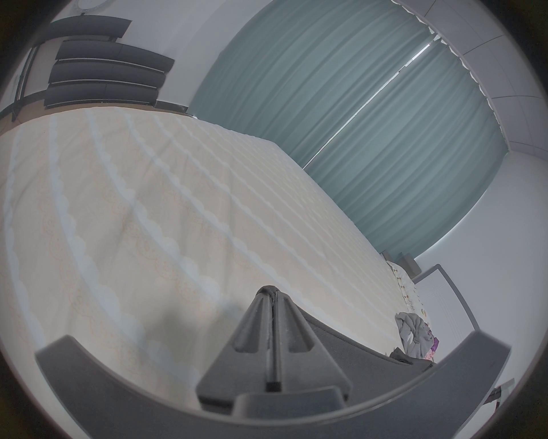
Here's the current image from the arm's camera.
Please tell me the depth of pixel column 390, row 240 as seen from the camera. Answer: About 142.6 centimetres
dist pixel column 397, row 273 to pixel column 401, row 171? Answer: About 96.8 centimetres
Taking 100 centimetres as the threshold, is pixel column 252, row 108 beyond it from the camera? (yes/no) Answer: Yes
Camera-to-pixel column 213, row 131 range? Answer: About 43.1 centimetres
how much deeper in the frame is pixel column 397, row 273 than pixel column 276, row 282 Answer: About 84.5 centimetres
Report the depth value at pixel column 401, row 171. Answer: About 110.9 centimetres
